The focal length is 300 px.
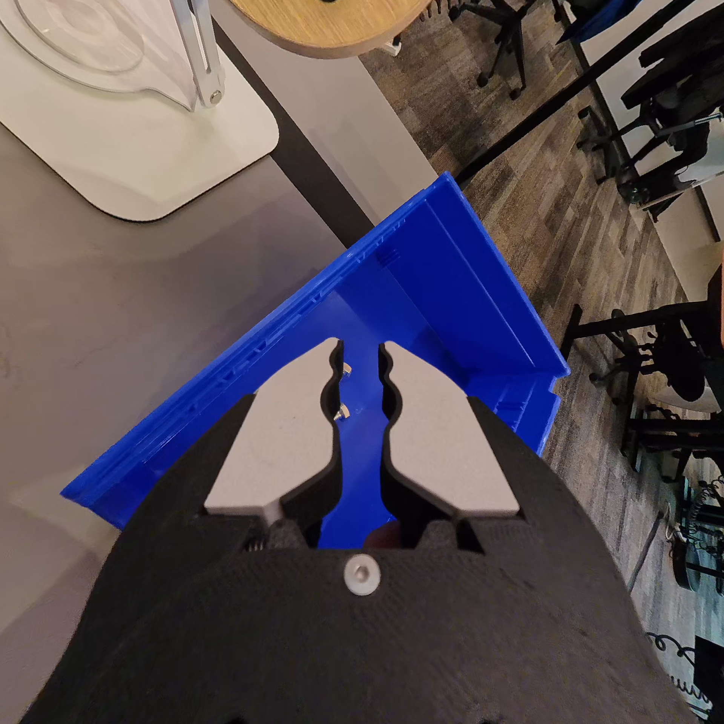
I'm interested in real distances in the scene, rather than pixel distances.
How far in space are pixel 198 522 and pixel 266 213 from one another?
25.7cm

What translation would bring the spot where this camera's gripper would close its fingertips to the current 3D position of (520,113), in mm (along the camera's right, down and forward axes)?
(1139, -1777, 2038)

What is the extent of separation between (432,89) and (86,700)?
7.501 feet

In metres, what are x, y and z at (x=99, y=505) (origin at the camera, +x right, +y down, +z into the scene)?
(-0.117, 0.064, 0.136)

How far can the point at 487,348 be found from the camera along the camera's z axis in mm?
316

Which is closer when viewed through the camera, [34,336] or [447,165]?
[34,336]

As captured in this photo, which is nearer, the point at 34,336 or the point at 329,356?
the point at 329,356

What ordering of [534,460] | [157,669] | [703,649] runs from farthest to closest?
[703,649] → [534,460] → [157,669]

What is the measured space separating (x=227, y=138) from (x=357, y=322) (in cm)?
18.1

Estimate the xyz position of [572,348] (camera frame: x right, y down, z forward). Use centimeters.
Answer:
(147.1, -9.1, 212.1)

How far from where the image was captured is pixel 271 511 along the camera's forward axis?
64 mm

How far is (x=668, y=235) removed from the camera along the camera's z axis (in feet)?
12.195

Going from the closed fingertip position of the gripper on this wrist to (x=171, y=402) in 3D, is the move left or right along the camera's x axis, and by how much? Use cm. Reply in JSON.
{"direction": "left", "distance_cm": 7.4}

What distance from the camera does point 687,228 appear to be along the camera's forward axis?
4.018 meters

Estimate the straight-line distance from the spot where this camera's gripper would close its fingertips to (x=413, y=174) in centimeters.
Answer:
31.3

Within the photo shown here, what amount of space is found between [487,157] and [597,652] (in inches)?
77.81

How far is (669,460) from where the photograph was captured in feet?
9.065

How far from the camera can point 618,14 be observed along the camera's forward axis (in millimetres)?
1776

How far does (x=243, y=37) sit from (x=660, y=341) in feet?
8.878

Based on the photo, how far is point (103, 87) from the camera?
200mm

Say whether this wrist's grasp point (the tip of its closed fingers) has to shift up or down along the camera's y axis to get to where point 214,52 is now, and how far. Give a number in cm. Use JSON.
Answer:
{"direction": "up", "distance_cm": 18.6}

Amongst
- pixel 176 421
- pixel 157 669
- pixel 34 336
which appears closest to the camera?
pixel 157 669

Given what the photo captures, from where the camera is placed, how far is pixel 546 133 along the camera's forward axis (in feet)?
7.780

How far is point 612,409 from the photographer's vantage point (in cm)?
233.4

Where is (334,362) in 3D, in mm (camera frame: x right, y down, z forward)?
(-10, 0, 113)

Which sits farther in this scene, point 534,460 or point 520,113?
point 520,113

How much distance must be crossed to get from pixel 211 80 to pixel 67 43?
0.084 m
